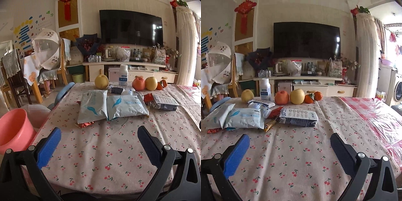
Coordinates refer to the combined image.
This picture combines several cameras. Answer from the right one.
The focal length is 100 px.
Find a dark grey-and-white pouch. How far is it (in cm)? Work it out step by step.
Pixel: (298, 118)
Endpoints: (278, 115), (318, 120)
Apparent span = sqrt((318 - 278)**2 + (120 - 115)**2) = 40 px
Real span ~ 13.0 cm
Depth = focal length * real span / apparent span = 100 * 13.0 / 40 = 32.5 cm
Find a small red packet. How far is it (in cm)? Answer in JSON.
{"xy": [276, 111], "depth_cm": 36.8}
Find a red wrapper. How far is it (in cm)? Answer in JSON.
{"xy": [213, 130], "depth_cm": 27.3}
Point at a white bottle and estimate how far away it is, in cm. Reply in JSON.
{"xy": [265, 89], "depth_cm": 48.3}
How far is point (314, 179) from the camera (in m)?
0.16
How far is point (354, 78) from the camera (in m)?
1.53
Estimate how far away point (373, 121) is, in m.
0.32
